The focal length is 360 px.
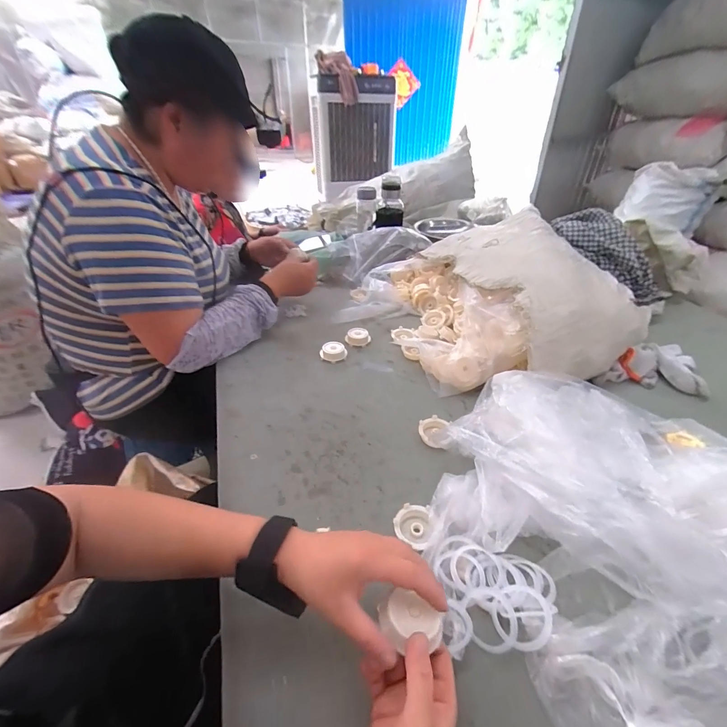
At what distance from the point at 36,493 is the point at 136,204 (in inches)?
19.00

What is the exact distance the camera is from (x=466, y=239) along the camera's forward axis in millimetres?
916

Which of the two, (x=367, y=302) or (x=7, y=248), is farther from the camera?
(x=7, y=248)

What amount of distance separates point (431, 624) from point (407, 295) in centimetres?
73.5

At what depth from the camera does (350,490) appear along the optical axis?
0.49m

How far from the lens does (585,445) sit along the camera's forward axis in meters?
0.37

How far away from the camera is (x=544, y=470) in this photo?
0.35m

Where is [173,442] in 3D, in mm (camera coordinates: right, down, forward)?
(-483, 201, 926)

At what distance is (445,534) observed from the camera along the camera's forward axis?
0.41m

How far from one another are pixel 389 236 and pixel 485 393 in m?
0.67

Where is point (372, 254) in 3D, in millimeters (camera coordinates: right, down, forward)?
(27, -312, 1039)

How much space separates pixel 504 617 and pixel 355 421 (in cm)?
32.5

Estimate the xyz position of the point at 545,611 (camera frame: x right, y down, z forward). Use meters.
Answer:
(0.169, 0.229, 0.330)

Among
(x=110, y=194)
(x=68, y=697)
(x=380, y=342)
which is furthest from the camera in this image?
(x=380, y=342)

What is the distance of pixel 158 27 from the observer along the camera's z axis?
56.9cm

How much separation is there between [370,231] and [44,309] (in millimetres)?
799

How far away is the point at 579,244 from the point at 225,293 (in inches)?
33.56

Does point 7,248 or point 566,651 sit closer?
point 566,651

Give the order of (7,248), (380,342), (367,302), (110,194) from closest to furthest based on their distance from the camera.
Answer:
(110,194)
(380,342)
(367,302)
(7,248)

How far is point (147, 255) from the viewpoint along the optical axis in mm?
613

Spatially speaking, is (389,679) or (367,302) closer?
(389,679)

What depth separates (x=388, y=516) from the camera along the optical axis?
451 millimetres

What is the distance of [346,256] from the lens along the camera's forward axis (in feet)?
3.60
